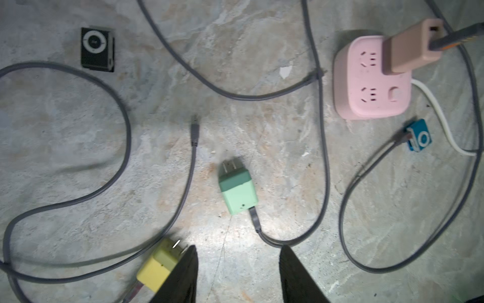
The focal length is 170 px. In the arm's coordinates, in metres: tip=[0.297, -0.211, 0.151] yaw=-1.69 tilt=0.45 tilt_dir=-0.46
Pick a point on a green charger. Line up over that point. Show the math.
Green charger: pixel (238, 188)
Spot straight below the gripper: (224, 194)
Offset right in the image ≈ 0.018 m
Offset up in the image ≈ 0.005 m
Image right, in the arm's axes = (cos(yaw), sin(yaw)) = (cos(-1.69), sin(-1.69)) = (-0.119, -0.993)
Image up, in the arm's axes = (-sin(yaw), cos(yaw)) = (0.993, -0.119)
Move = offset right × image right + offset up × image up = 0.018 × (-0.119, -0.993) + 0.005 × (0.993, -0.119) = (0.003, -0.018) m
Target = tip + move = (0.297, -0.211) + (0.003, -0.018) = (0.300, -0.229) m
Length of the move = √(0.003² + (-0.018)²) = 0.018 m
Lined up before the move (within 0.02 m)? 0.018 < 0.02, so yes
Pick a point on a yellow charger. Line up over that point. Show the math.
Yellow charger: pixel (157, 268)
Spot straight below the gripper: (224, 194)
Offset right in the image ≈ -0.080 m
Offset up in the image ≈ -0.080 m
Image right, in the arm's axes = (cos(yaw), sin(yaw)) = (cos(-1.69), sin(-1.69)) = (-0.119, -0.993)
Image up, in the arm's axes = (-sin(yaw), cos(yaw)) = (0.993, -0.119)
Move = offset right × image right + offset up × image up = -0.080 × (-0.119, -0.993) + (-0.080) × (0.993, -0.119) = (-0.070, 0.089) m
Target = tip + move = (0.297, -0.211) + (-0.070, 0.089) = (0.227, -0.122) m
Length of the move = √((-0.070)² + 0.089²) = 0.113 m
Lined up before the move (within 0.02 m)? 0.113 ≥ 0.02, so no
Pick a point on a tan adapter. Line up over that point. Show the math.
Tan adapter: pixel (411, 47)
Spot straight below the gripper: (224, 194)
Offset right in the image ≈ 0.205 m
Offset up in the image ≈ 0.156 m
Image right, in the arm's axes = (cos(yaw), sin(yaw)) = (cos(-1.69), sin(-1.69)) = (-0.119, -0.993)
Image up, in the arm's axes = (-sin(yaw), cos(yaw)) = (0.993, -0.119)
Move = offset right × image right + offset up × image up = 0.205 × (-0.119, -0.993) + 0.156 × (0.993, -0.119) = (0.131, -0.222) m
Target = tip + move = (0.297, -0.211) + (0.131, -0.222) = (0.428, -0.433) m
Length of the move = √(0.131² + (-0.222)²) = 0.258 m
Lined up before the move (within 0.02 m)? 0.258 ≥ 0.02, so no
